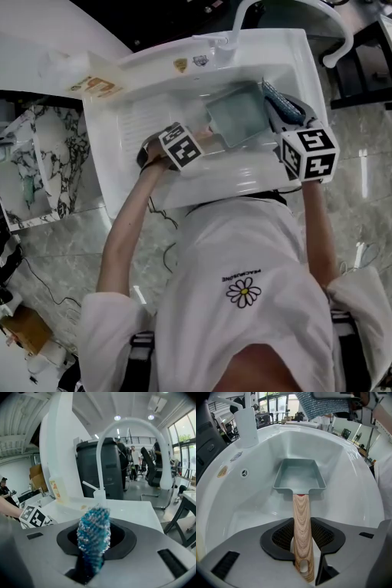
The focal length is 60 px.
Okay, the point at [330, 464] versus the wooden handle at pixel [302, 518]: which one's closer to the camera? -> The wooden handle at pixel [302, 518]
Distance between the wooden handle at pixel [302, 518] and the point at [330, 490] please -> 16.1cm
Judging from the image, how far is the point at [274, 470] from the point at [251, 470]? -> 10.6cm
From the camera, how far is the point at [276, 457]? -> 23.3cm
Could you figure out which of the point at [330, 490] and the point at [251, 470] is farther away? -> The point at [330, 490]
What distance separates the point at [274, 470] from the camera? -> 24.2cm
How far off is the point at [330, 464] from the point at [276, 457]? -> 25.9cm
